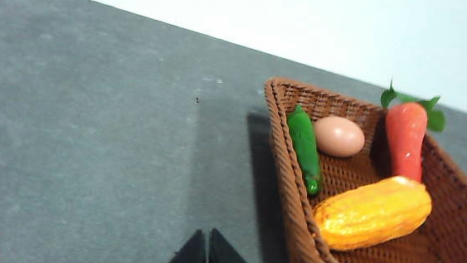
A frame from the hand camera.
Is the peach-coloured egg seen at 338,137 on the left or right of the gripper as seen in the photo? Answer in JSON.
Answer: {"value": "right"}
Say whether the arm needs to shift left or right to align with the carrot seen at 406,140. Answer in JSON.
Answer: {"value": "right"}
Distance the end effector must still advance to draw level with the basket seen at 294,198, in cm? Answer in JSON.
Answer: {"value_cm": 12.1}
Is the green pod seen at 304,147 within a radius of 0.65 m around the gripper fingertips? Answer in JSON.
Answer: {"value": true}
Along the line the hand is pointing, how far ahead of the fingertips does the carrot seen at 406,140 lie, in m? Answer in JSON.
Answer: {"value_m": 0.271}
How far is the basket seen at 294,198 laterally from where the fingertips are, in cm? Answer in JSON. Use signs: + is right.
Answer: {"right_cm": 5.8}
